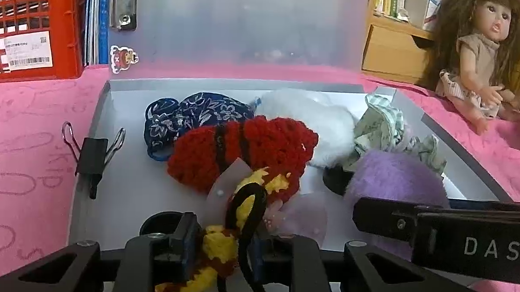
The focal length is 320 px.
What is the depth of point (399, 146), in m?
0.218
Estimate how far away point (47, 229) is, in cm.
16.5
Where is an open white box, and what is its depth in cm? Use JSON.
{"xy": [83, 184], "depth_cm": 16.1}
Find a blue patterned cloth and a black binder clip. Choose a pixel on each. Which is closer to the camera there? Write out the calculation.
Blue patterned cloth: pixel (195, 114), depth ≈ 22.8 cm
Black binder clip: pixel (90, 153), depth ≈ 17.4 cm
Comparison: 17.4 < 22.8
Closer to the camera: black binder clip
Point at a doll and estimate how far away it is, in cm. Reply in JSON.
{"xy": [483, 53], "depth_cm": 35.5}
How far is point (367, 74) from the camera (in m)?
0.432
